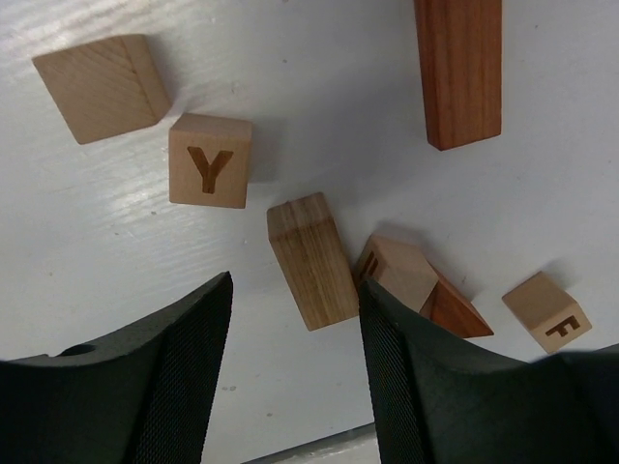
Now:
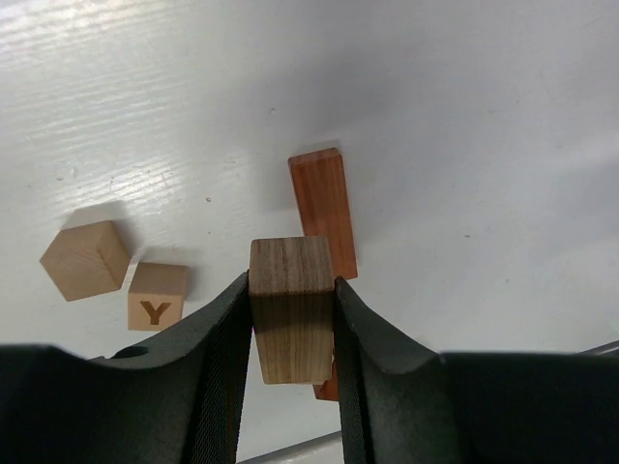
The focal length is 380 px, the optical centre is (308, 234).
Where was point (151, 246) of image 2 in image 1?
[200, 85]
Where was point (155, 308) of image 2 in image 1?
[209, 162]
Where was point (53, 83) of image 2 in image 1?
out of view
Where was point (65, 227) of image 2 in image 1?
[77, 45]
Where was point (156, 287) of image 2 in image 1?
[210, 128]
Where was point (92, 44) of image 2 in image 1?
out of view
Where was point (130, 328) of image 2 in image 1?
[171, 198]
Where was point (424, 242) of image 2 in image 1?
[594, 87]
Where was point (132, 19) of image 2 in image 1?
out of view
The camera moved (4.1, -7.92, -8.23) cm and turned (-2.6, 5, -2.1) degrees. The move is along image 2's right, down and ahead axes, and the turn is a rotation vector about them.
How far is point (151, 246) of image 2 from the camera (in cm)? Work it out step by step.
In image 1: (200, 85)
Lens distortion: small
Without the rotation = (200, 85) rotated by (2.6, -5, 2.1) degrees = (167, 55)
Disparity in y = 55 − 246 = -191 px
Pixels from centre = 55 − 234 = -179 px
Depth = (focal length × move down − pixels from centre × move ahead) ÷ disparity = (380 × (-7.92) − (-179) × (-8.23)) ÷ (-191) = (-3009.6 − 1473.17) ÷ (-191) = -4482.77 ÷ (-191) = 23.5 cm
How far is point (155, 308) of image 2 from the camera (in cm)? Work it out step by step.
In image 1: (209, 162)
Lens distortion: small
Without the rotation = (209, 162) rotated by (2.6, -5, 2.1) degrees = (175, 137)
Disparity in y = 137 − 308 = -171 px
Pixels from centre = 137 − 234 = -97 px
Depth = (focal length × move down − pixels from centre × move ahead) ÷ disparity = (380 × (-7.92) − (-97) × (-8.23)) ÷ (-171) = (-3009.6 − 798.31) ÷ (-171) = -3807.91 ÷ (-171) = 22.3 cm
